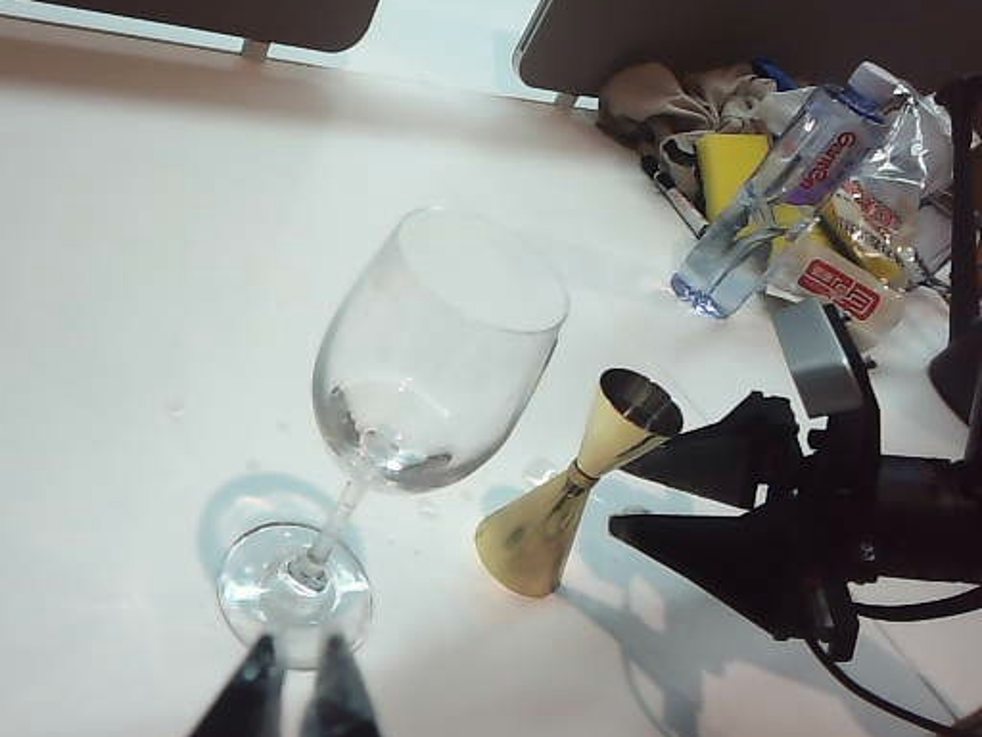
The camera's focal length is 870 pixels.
The forward distance from the fingertips along the gripper's pointing direction to the jigger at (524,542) is 27.5cm.
The left/right displacement of the jigger relative to the tool tip is 7.9cm to the right.
